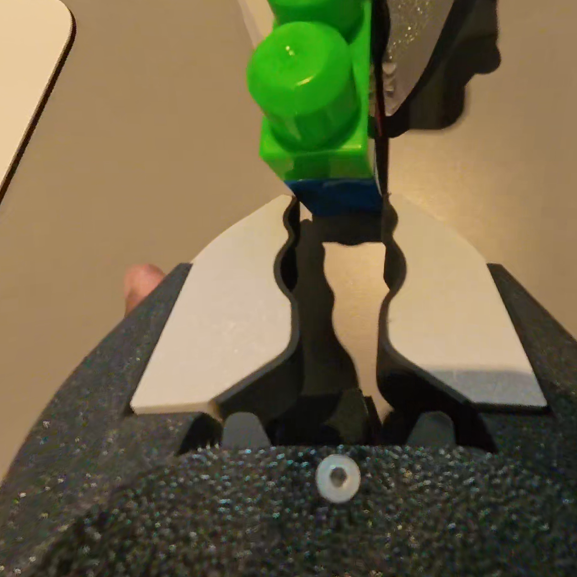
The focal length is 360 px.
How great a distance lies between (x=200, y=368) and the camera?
7.6 cm

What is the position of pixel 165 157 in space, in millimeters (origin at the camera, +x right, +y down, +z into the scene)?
(-59, -67, 183)

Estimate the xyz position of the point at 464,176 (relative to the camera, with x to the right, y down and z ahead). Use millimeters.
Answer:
(73, -47, 136)

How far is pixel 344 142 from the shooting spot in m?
0.093

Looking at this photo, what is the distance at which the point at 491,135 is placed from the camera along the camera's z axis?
0.133m

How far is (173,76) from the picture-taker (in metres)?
0.188

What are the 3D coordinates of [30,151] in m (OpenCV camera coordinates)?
(-0.136, -0.077, 0.211)

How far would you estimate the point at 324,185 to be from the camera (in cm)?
11.6

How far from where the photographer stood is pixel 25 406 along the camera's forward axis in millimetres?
189

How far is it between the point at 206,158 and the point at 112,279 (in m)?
0.071

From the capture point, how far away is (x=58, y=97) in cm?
21.1

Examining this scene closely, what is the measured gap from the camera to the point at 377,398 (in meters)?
0.140

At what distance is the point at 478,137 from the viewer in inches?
5.30

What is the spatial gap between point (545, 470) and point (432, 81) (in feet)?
0.499
